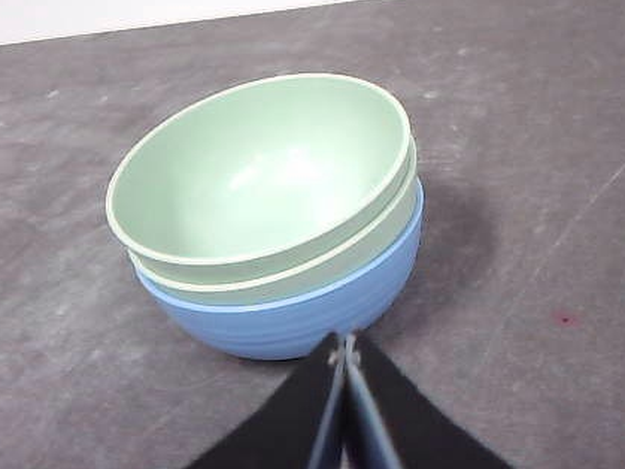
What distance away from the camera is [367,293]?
275 millimetres

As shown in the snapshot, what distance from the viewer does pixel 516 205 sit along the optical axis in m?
0.369

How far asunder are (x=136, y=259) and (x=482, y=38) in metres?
0.419

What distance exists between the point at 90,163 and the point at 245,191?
21.4 cm

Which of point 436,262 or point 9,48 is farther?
point 9,48

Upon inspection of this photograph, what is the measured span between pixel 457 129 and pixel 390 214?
0.698 feet

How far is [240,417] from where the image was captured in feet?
0.953

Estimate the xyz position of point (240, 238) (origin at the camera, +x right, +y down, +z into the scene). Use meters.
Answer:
(-0.038, 0.002, 0.363)

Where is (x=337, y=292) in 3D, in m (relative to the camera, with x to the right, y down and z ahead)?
(0.010, 0.023, 0.264)

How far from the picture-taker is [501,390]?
0.270m

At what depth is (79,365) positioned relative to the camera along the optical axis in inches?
13.51

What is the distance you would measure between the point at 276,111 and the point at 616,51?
0.299 m

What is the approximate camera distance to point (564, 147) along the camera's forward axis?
40.7 cm

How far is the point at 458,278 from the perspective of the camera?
1.087ft

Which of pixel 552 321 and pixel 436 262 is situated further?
pixel 436 262

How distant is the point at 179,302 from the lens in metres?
0.271

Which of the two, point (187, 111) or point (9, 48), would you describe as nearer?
point (187, 111)

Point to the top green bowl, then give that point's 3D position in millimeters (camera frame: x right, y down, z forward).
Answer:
[264,169], at (-26, -36, 372)
